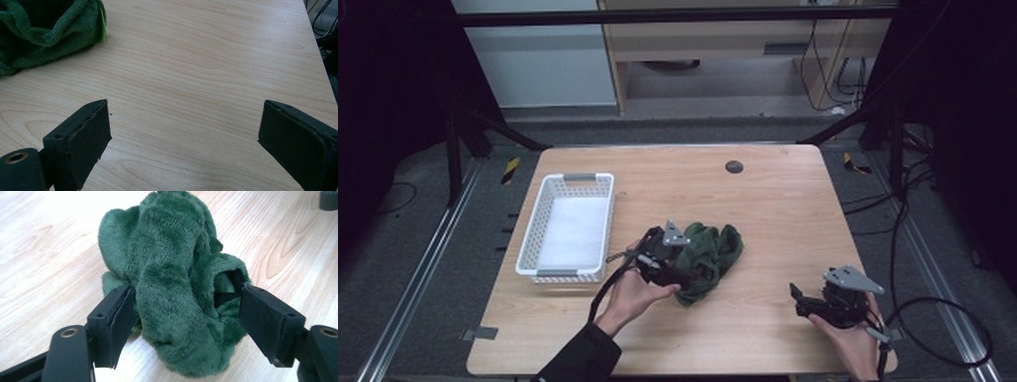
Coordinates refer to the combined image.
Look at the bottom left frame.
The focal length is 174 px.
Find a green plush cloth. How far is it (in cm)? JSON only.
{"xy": [175, 290], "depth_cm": 10.1}
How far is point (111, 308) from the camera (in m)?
0.07
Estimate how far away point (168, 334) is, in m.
0.10
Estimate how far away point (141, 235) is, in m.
0.12
